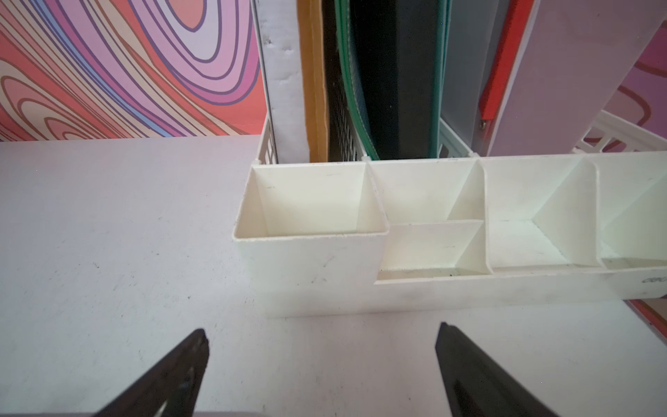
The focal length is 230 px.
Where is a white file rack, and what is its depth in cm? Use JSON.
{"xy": [364, 236], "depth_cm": 13.0}
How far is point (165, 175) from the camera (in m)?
0.318
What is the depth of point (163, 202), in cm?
27.9
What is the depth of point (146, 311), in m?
0.189
